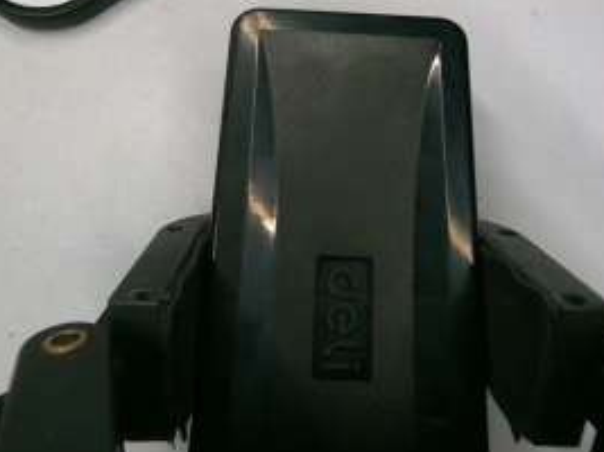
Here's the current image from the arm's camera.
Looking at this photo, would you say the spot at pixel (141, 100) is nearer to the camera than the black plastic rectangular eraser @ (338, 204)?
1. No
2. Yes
1
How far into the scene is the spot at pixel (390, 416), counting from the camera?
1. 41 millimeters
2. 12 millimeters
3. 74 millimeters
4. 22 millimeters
3
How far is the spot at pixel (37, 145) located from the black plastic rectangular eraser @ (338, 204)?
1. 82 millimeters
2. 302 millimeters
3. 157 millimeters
1
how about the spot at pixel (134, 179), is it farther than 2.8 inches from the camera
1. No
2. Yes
2
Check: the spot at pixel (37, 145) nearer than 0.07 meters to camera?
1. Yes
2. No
2
